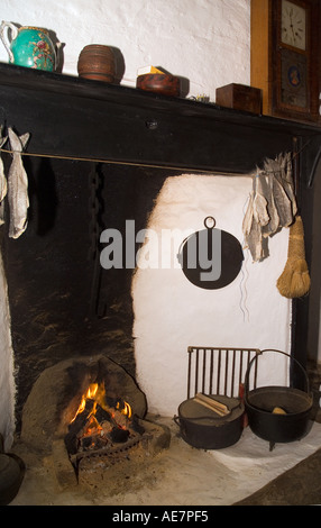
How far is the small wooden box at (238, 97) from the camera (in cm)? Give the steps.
Edge pixels: (215, 92), (262, 102)
Actual span ~ 32.6 cm
Span in the image = sqrt((262 - 215)**2 + (102 - 92)**2) = 48 px
Focal length ~ 420 px
Distance from the camera = focal length * actual span / span in the image = 420 * 32.6 / 48 = 285.2 cm
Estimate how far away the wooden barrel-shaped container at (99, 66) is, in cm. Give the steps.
Edge pixels: (97, 44), (97, 81)
Actual span ~ 20.4 cm
Span in the image = 81 - 44 = 37 px
Distance from the camera = focal length * actual span / span in the image = 420 * 20.4 / 37 = 231.6 cm
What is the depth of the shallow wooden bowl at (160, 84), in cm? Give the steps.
Edge pixels: (136, 79), (180, 87)
Actual span ~ 25.9 cm
Span in the image = sqrt((180 - 136)**2 + (87 - 79)**2) = 45 px
Distance from the camera = focal length * actual span / span in the image = 420 * 25.9 / 45 = 241.7 cm
